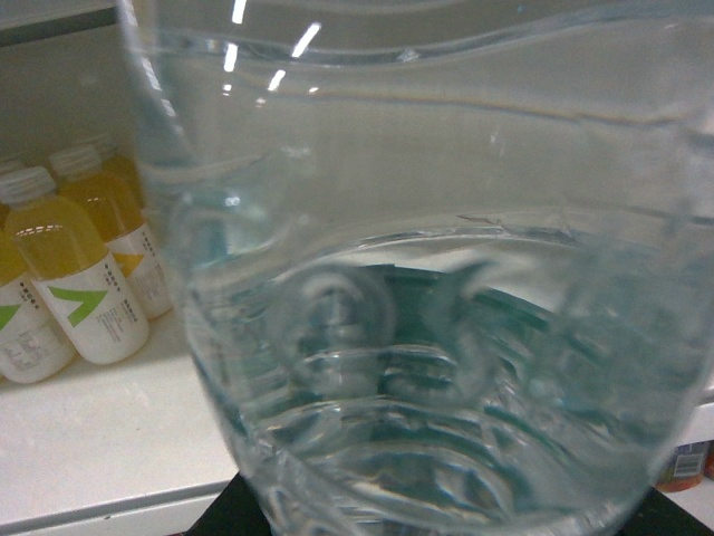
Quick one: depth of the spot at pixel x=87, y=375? 41.8 centimetres
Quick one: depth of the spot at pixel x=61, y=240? 36.9 centimetres
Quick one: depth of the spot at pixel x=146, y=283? 44.7 centimetres
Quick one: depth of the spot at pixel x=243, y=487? 8.2 centimetres
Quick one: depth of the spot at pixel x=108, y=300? 39.8 centimetres
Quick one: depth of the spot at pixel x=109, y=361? 41.4 centimetres
